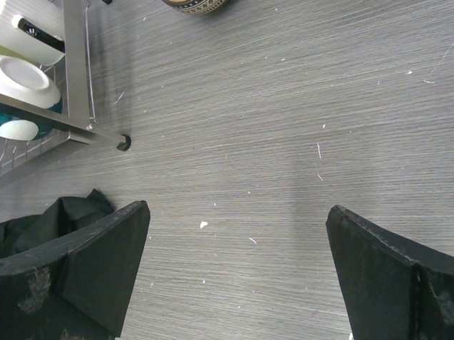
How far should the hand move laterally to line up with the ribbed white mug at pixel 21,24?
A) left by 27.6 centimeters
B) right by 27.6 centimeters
A) left by 27.6 centimeters
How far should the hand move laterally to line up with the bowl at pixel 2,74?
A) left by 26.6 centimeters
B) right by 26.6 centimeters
A) left by 26.6 centimeters
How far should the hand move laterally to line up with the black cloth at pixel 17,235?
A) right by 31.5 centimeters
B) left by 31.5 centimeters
B) left by 31.5 centimeters
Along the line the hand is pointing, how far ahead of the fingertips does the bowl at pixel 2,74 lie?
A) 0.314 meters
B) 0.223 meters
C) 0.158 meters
B) 0.223 meters
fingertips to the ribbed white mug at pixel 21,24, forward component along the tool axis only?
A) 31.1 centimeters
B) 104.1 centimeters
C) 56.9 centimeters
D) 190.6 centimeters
A) 31.1 centimeters
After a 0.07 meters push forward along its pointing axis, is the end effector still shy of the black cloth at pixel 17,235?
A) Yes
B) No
A) Yes
